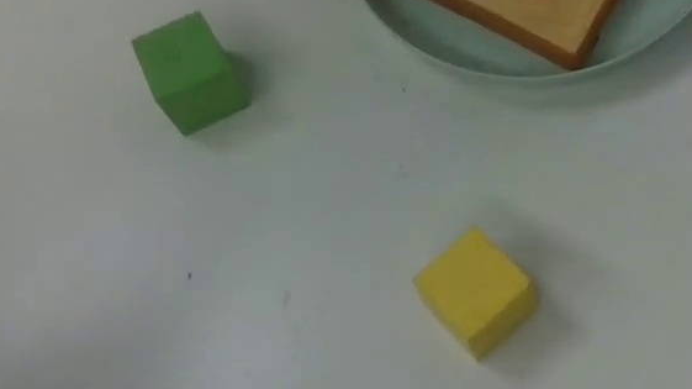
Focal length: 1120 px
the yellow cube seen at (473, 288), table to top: 3.3cm
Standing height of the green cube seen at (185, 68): 3.5cm
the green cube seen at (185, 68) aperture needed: 3.6cm
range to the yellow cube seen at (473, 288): 44.5cm
